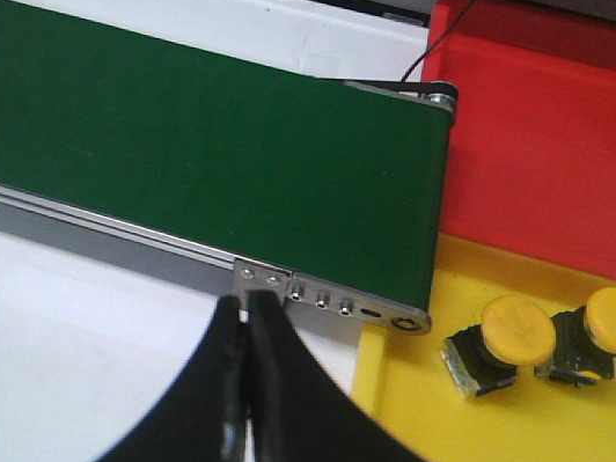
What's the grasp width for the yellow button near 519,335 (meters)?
0.037
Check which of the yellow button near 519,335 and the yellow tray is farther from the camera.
yellow tray
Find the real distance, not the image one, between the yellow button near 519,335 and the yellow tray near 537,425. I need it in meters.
0.087
